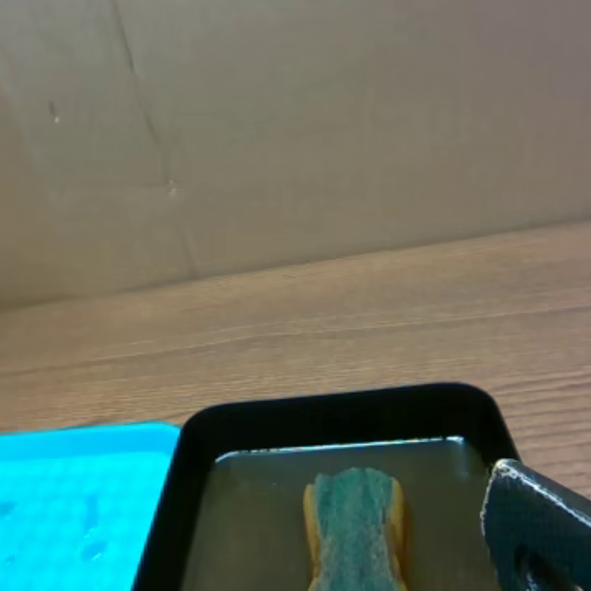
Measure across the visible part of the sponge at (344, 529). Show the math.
True size ≈ 4.6 cm
Endpoints: (309, 531), (403, 528)
Apparent size = √((403 − 309)² + (531 − 528)²) = 94 px
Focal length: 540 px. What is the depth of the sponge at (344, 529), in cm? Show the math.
Distance = focal length × true size / apparent size = 540 × 4.6 / 94 = 26.4 cm
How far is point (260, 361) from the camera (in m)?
0.469
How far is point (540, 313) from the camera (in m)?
0.433
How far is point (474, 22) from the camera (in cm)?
49.1
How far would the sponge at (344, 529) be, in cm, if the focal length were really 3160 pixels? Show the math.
Distance = focal length × true size / apparent size = 3160 × 4.6 / 94 = 154.6 cm
